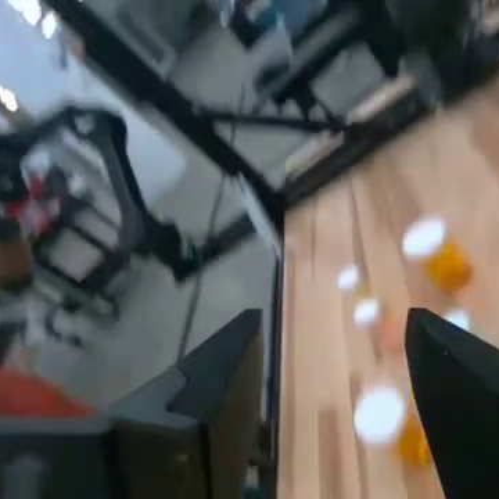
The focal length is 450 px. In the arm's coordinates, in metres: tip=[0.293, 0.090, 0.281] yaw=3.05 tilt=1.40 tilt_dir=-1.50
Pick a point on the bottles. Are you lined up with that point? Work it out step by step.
Bottles: at (438, 259)
Going straight down, the gripper lands: right of the image
Gap right in the image: about -0.019 m
Gap up in the image: about 0.276 m
Image right, in the arm's axes = (cos(yaw), sin(yaw)) = (cos(3.05), sin(3.05)) = (-0.996, 0.091)
Image up, in the arm's axes = (-sin(yaw), cos(yaw)) = (-0.091, -0.996)
Move = gap right * image right + gap up * image up = -0.019 * (-0.996, 0.091) + 0.276 * (-0.091, -0.996) = (-0.006, -0.277) m
New position = tip + move = (0.293, 0.090) + (-0.006, -0.277) = (0.287, -0.187) m
Distance to move = sqrt((-0.006)^2 + (-0.277)^2) = 0.277 m
Lined up (within 0.02 m)? 0.277 >= 0.02, so no
